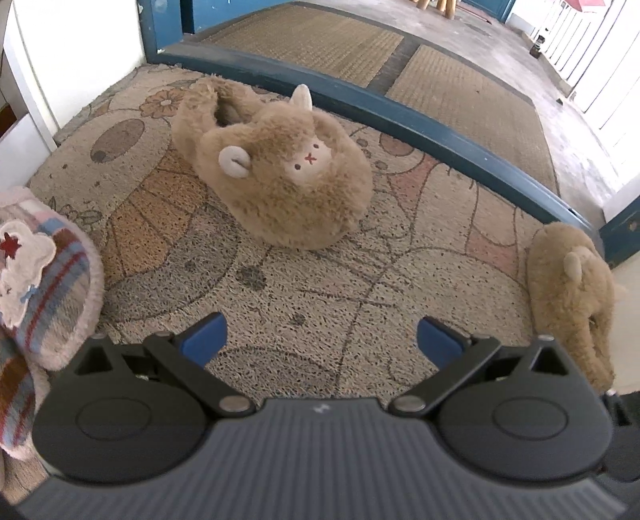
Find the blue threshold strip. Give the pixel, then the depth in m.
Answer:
(400, 116), 0.361 m

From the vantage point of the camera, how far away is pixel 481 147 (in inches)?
14.65

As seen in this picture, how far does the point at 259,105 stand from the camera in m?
0.254

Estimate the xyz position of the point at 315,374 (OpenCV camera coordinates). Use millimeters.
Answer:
(-5, 100, 217)

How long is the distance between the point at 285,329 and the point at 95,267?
172 mm

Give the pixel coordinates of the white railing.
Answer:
(588, 60)

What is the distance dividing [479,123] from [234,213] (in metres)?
0.539

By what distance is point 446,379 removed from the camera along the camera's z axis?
6.6 cm

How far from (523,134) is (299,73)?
0.536m

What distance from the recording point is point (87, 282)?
0.604 ft

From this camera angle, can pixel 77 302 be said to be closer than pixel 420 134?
Yes

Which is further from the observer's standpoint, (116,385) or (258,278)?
(258,278)

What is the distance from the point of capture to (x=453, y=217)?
0.315 m

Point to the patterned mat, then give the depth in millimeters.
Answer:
[320,288], 252 millimeters

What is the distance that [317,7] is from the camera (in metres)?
0.739

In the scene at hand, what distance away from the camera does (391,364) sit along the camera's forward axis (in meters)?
0.229

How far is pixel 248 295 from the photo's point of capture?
239 millimetres

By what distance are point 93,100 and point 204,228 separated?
0.354 meters

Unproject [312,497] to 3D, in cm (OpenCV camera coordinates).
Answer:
(-0.1, 4.0, 3.5)

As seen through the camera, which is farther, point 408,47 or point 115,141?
point 408,47
